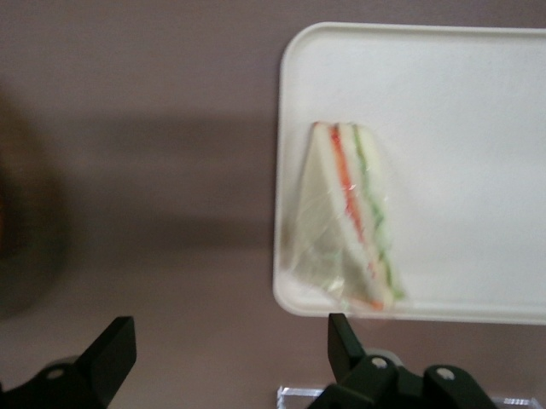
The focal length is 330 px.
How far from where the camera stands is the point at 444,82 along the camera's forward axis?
0.884 feet

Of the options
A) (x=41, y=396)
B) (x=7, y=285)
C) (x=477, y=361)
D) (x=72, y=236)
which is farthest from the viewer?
(x=477, y=361)

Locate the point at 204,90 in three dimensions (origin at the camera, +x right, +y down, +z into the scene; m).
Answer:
(-0.060, -0.100, 0.278)

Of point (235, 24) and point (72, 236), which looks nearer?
point (235, 24)

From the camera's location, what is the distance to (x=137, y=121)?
0.29m

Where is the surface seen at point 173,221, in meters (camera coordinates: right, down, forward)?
(-0.099, 0.012, 0.322)

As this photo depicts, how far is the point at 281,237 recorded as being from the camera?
1.056 feet

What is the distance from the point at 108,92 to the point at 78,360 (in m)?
0.24

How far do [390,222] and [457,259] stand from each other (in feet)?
0.27

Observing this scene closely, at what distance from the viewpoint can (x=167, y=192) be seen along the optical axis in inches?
12.26

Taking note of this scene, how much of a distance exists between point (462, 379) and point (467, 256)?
0.872 feet

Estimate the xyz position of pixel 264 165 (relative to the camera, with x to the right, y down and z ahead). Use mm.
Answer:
(-10, -39, 301)

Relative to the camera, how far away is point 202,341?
0.38m

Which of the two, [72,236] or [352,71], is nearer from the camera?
[352,71]

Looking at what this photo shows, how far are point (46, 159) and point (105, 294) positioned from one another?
0.491 ft

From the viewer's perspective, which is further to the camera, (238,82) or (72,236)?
(72,236)

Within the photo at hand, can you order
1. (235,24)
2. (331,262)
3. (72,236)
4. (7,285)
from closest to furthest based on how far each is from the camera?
(235,24) < (331,262) < (72,236) < (7,285)

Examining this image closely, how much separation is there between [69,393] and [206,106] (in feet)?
0.78

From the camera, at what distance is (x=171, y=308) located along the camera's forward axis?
1.179 feet

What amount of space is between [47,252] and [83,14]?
0.748 ft

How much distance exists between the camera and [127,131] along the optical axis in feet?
0.96

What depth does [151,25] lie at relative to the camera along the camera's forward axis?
0.26 metres

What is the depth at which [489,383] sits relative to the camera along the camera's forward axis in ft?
1.26
